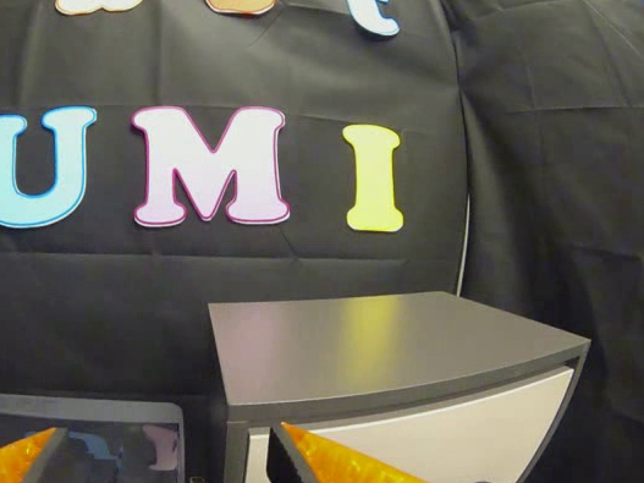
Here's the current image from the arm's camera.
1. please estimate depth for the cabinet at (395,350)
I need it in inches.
I'd say 14.1 inches.
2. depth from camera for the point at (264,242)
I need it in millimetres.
Depth: 898 millimetres.
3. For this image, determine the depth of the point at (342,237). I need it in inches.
I'd estimate 38.0 inches.
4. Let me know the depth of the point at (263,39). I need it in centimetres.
90.6 centimetres.
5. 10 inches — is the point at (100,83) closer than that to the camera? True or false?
False
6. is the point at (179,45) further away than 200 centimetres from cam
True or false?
False
